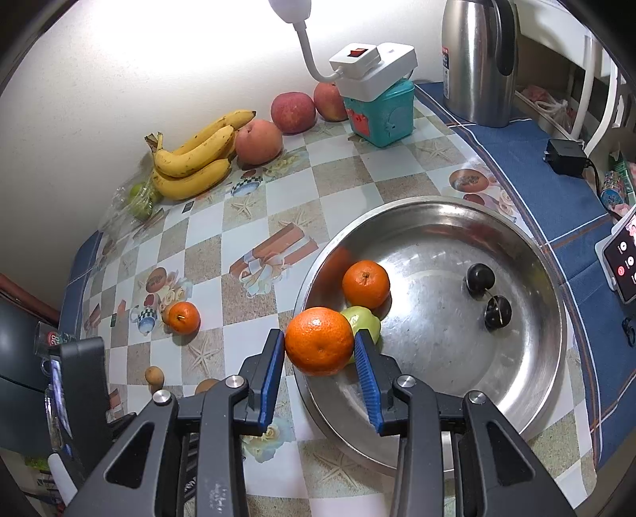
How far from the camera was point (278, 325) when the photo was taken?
230 mm

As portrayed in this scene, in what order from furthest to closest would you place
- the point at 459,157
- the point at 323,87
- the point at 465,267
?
the point at 323,87 > the point at 459,157 > the point at 465,267

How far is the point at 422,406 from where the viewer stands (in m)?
0.064

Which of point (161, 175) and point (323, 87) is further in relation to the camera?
point (161, 175)

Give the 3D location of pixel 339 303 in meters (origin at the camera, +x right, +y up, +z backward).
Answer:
(0.020, -0.026, -0.215)

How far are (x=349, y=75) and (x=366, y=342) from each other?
0.251 metres

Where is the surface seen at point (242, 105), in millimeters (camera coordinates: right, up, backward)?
(-141, 318, -366)

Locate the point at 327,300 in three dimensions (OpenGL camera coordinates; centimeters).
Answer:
(0.9, -2.3, -20.9)

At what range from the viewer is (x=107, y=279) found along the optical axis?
363mm

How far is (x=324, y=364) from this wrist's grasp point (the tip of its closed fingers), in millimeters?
18

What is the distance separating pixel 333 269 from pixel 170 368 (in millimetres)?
231

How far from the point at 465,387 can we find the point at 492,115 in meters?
0.384

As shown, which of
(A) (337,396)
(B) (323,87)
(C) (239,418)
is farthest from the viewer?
(B) (323,87)

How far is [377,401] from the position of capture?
0.072 meters

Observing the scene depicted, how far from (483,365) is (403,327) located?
82mm

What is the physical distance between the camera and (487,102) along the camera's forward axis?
0.762 ft

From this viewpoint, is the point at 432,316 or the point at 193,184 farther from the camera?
the point at 193,184

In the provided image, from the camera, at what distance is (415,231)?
21.7 cm

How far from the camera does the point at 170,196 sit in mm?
360

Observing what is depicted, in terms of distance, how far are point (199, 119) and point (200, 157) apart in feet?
0.460

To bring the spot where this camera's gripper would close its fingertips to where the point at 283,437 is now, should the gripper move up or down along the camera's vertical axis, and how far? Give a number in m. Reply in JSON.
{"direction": "down", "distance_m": 0.111}

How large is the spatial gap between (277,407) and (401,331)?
0.130 metres

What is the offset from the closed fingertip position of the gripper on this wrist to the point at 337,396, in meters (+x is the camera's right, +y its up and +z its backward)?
(0.016, -0.061, -0.047)

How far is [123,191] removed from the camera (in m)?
0.434

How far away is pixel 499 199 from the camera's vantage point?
21.2 centimetres

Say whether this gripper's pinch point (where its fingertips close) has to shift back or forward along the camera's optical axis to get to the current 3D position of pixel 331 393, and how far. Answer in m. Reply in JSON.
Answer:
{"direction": "forward", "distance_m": 0.046}

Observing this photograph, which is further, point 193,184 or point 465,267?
point 193,184
